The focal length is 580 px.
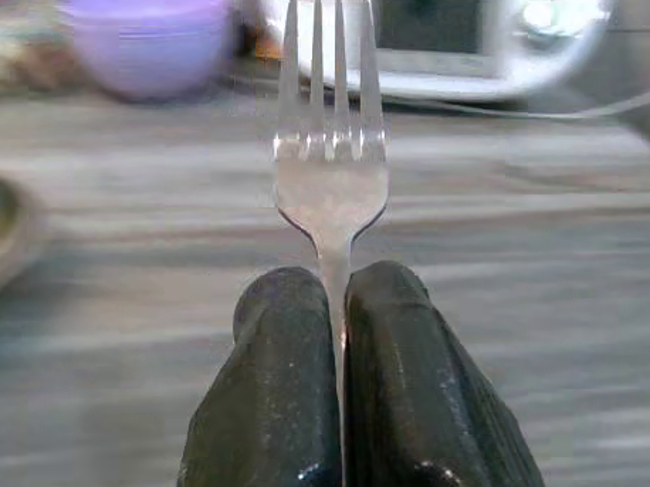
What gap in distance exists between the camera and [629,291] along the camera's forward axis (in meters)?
0.258

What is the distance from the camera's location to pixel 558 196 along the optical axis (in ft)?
1.135

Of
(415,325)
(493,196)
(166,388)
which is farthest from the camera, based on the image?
(493,196)

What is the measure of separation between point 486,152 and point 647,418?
24.5cm

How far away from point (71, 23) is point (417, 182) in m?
0.293

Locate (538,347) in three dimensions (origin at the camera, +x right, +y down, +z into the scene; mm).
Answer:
(82, 40, 223)

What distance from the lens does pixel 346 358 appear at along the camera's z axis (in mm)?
81

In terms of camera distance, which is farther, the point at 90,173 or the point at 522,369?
the point at 90,173

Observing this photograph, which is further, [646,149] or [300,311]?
[646,149]

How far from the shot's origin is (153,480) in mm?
164

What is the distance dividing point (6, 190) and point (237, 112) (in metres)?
0.235

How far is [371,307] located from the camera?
7.9 centimetres

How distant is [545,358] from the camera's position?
0.217 metres

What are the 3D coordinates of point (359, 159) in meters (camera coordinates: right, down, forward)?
(0.008, -0.019, 0.133)

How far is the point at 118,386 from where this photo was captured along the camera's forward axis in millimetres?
196

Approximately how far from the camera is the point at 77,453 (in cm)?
17.1
